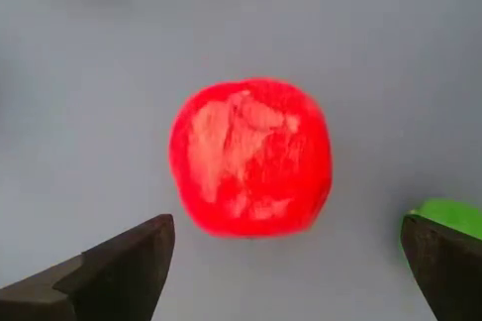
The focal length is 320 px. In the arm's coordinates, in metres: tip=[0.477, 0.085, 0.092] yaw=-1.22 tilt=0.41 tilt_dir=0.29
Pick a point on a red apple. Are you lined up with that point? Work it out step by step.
Red apple: pixel (251, 158)
Where the gripper would land: (282, 227)
Offset right in the image ≈ -0.013 m
Offset up in the image ≈ 0.027 m
Image right, in the arm's axes = (cos(yaw), sin(yaw)) = (cos(-1.22), sin(-1.22)) = (0.344, -0.939)
Image up, in the arm's axes = (-sin(yaw), cos(yaw)) = (0.939, 0.344)
Move = offset right * image right + offset up * image up = -0.013 * (0.344, -0.939) + 0.027 * (0.939, 0.344) = (0.021, 0.021) m
New position = tip + move = (0.477, 0.085) + (0.021, 0.021) = (0.498, 0.106) m
Distance to move = sqrt(0.021^2 + 0.021^2) = 0.030 m
Lined up (within 0.02 m)? 0.030 >= 0.02, so no
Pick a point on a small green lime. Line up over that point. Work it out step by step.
Small green lime: pixel (459, 219)
Where the gripper would land: (282, 227)
Offset right in the image ≈ 0.093 m
Offset up in the image ≈ 0.001 m
Image right, in the arm's axes = (cos(yaw), sin(yaw)) = (cos(-1.22), sin(-1.22)) = (0.344, -0.939)
Image up, in the arm's axes = (-sin(yaw), cos(yaw)) = (0.939, 0.344)
Move = offset right * image right + offset up * image up = 0.093 * (0.344, -0.939) + 0.001 * (0.939, 0.344) = (0.033, -0.087) m
New position = tip + move = (0.477, 0.085) + (0.033, -0.087) = (0.510, -0.002) m
Distance to move = sqrt(0.033^2 + (-0.087)^2) = 0.093 m
Already lined up (within 0.02 m)? 0.093 >= 0.02, so no
